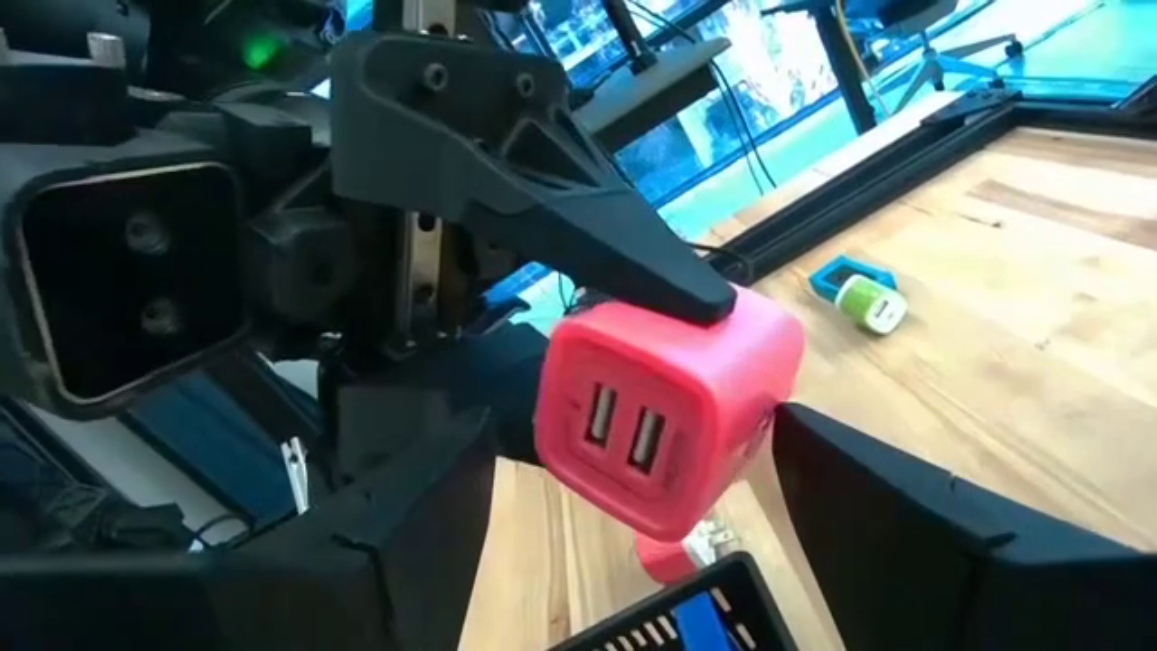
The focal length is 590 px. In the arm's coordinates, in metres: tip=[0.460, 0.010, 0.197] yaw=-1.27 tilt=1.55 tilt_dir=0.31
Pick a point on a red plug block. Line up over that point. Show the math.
Red plug block: pixel (664, 387)
Where the gripper would land: (646, 425)
Offset right in the image ~ 0.010 m
Offset up in the image ~ -0.019 m, ignoring height (the point only appears above the landing spot because of the viewpoint)
Image right, in the arm's axes = (cos(yaw), sin(yaw)) = (cos(-1.27), sin(-1.27)) = (0.296, -0.955)
Image up, in the arm's axes = (-sin(yaw), cos(yaw)) = (0.955, 0.296)
Move = offset right * image right + offset up * image up = 0.010 * (0.296, -0.955) + (-0.019) * (0.955, 0.296) = (-0.015, -0.015) m
Goal = tip + move = (0.460, 0.010) + (-0.015, -0.015) = (0.445, -0.005) m
Distance to move = sqrt((-0.015)**2 + (-0.015)**2) = 0.021 m
Already lined up (within 0.02 m)? 0.021 >= 0.02, so no
